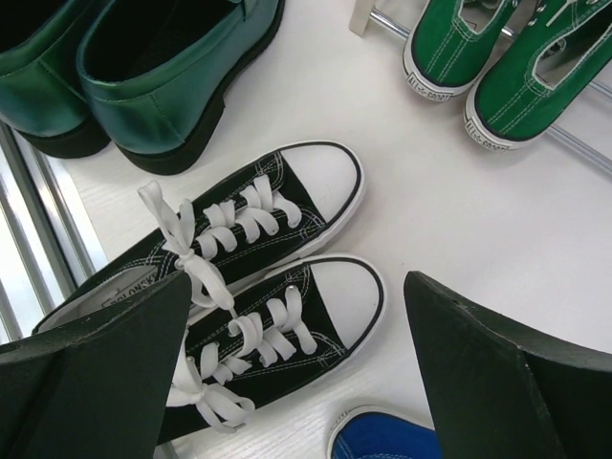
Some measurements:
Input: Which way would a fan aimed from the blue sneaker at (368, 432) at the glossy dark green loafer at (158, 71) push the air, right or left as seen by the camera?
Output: left
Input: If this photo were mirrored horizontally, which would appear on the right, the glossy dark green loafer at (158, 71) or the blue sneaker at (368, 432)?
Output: the glossy dark green loafer
